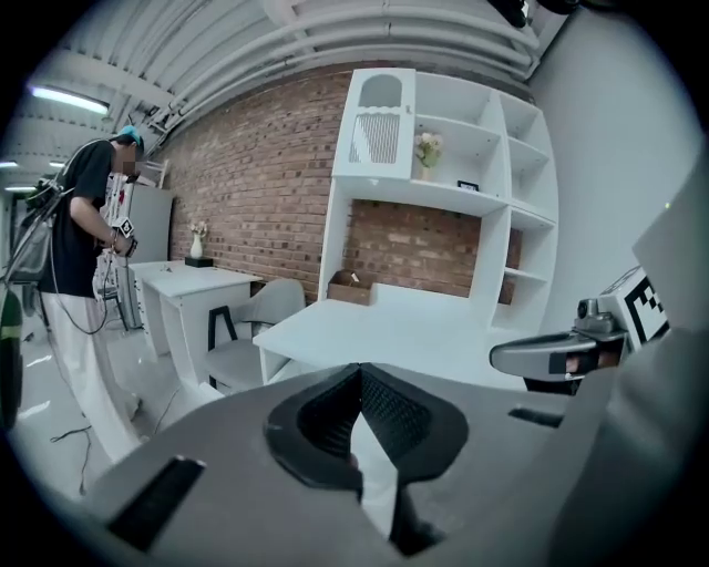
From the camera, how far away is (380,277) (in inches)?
36.71

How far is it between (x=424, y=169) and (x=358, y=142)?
321mm

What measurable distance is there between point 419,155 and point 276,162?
3.105 feet

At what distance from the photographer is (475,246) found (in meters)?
0.805

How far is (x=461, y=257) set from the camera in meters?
0.831

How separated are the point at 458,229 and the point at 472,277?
0.278m

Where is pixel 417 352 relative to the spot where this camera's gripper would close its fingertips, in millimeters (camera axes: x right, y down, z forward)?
(143, 123, 275)

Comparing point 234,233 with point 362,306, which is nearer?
point 362,306

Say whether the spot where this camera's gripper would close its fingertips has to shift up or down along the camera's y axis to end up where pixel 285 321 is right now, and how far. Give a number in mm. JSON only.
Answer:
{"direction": "down", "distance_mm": 62}

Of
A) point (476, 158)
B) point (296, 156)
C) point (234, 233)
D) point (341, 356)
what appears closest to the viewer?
point (341, 356)

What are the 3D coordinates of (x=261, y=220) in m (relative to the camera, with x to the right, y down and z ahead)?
(-0.655, -0.427, 1.042)

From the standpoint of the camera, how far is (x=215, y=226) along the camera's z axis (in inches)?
45.08

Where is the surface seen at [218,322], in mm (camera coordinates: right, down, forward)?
(-724, 216, 728)

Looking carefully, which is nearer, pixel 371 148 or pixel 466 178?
pixel 371 148

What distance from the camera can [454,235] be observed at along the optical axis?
822 millimetres

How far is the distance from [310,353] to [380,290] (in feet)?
1.909

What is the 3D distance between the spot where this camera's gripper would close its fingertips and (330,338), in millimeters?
321

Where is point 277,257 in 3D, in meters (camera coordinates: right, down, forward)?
(-0.522, -0.164, 1.049)

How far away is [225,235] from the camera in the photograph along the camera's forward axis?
1.130 m

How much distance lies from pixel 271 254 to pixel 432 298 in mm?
1027

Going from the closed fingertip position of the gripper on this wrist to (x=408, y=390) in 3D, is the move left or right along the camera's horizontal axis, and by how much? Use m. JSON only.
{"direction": "right", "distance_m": 0.018}

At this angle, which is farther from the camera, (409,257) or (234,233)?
(234,233)

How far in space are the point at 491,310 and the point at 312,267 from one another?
94.5 cm

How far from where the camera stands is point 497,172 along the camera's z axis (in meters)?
0.518

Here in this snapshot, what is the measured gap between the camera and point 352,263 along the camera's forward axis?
953 millimetres

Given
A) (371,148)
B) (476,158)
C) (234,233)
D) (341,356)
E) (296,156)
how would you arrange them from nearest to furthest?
1. (341,356)
2. (371,148)
3. (476,158)
4. (296,156)
5. (234,233)

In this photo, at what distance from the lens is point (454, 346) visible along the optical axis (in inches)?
16.72
